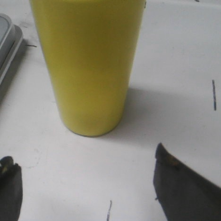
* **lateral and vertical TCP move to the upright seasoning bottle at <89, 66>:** right by 0.1 inches and up by 1.8 inches
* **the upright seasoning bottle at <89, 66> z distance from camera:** 5.4 inches
